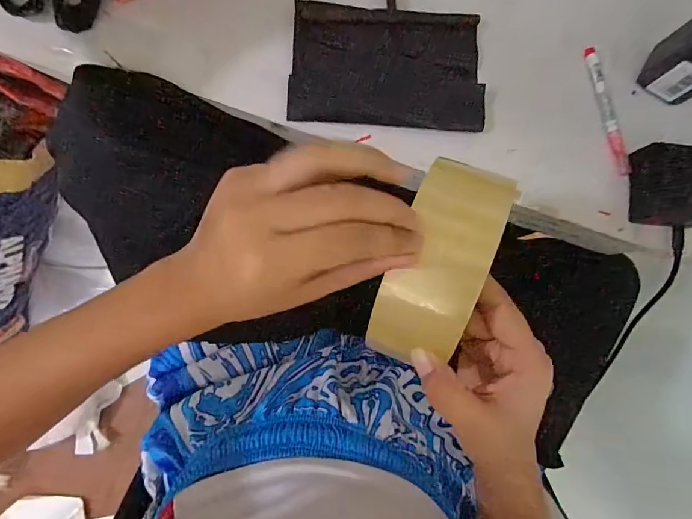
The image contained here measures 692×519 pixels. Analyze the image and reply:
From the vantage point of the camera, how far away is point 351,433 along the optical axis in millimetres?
343

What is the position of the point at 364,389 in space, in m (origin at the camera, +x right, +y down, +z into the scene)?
(0.018, 0.123, 0.396)

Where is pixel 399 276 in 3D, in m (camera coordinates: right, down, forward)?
(0.028, 0.009, 0.217)

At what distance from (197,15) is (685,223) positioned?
0.529 meters

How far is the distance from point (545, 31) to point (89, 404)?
130.9 cm

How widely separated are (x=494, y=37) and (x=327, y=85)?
18.7cm

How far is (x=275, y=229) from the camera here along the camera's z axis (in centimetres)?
17.6

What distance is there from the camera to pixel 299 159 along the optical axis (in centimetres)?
17.9

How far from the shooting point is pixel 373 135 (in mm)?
421

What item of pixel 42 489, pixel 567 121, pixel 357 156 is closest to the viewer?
pixel 357 156

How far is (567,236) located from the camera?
48.0 cm

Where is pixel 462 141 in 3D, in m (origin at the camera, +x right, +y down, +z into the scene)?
(0.118, -0.120, 0.425)

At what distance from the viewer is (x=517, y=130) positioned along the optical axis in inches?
17.02

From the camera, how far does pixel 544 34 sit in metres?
0.447

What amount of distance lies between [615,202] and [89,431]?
132.1 cm

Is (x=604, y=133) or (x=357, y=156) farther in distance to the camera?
(x=604, y=133)

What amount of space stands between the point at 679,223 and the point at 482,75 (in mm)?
250

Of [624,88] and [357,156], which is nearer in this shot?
[357,156]

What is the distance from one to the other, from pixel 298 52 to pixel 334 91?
50 millimetres

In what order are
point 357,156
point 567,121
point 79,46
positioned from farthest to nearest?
point 567,121
point 79,46
point 357,156

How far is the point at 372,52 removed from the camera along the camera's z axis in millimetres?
424

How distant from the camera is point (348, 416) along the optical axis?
358mm
